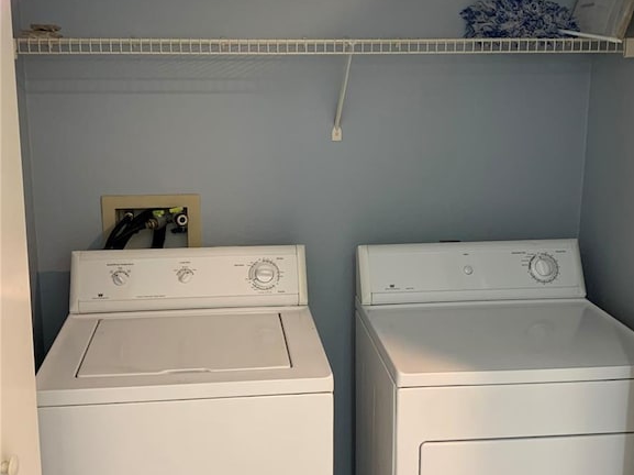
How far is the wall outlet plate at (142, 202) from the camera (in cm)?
264.5
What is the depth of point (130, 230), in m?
2.604
